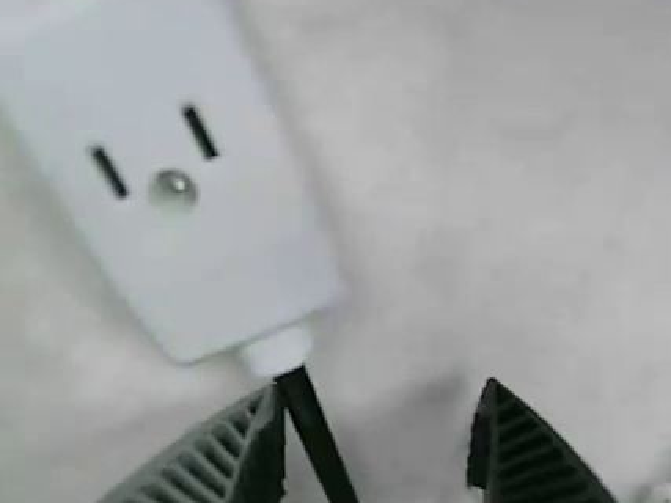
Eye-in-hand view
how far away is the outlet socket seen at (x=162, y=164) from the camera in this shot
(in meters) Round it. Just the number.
0.10
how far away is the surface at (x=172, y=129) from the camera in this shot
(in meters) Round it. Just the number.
0.10
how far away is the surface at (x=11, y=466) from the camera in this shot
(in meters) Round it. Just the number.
0.13
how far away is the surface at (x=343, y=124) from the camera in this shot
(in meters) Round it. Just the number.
0.11
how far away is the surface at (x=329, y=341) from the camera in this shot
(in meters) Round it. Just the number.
0.12
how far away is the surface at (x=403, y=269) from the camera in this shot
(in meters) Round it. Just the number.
0.12
